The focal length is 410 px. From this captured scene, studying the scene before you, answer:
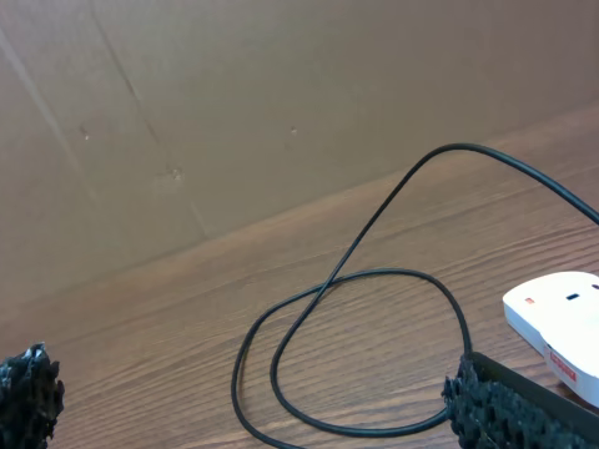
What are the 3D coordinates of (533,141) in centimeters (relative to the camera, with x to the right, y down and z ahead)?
(30.4, -10.9, 55.5)

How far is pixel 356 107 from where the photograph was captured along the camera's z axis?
1.918 ft

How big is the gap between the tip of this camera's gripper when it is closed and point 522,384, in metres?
0.05

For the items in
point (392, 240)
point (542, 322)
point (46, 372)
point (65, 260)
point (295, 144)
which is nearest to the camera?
point (46, 372)

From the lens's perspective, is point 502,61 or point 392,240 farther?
point 502,61

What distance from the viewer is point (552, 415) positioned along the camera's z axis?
0.226ft

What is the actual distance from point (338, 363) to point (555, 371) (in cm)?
15.1

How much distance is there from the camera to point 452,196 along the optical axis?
0.51 m

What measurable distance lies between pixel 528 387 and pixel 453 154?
573mm

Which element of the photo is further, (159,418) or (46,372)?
(159,418)

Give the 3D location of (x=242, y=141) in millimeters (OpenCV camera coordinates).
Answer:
(-85, -123, 597)

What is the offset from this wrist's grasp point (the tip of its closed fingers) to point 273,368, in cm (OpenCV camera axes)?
(-1.4, 9.3, 26.3)

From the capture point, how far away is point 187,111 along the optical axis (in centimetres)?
57.5

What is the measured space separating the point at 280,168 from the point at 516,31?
1.184 feet

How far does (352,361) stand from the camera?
1.114ft

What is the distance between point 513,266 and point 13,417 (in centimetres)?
38.5

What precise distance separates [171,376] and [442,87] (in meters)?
0.51

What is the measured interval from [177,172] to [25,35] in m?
0.28

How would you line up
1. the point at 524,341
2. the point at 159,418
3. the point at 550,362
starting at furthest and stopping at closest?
the point at 159,418, the point at 524,341, the point at 550,362

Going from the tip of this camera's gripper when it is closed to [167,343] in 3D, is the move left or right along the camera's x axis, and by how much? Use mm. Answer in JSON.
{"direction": "left", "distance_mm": 140}

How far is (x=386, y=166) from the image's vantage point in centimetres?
62.3

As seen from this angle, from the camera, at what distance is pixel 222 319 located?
0.45m

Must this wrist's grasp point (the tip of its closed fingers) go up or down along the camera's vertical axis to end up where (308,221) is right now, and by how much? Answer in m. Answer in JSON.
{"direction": "up", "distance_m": 0.039}

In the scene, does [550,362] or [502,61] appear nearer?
[550,362]

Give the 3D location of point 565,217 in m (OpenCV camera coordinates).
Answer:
(0.250, -0.007, 0.405)

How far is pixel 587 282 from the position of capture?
29.8 cm

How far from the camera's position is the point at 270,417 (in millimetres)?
317
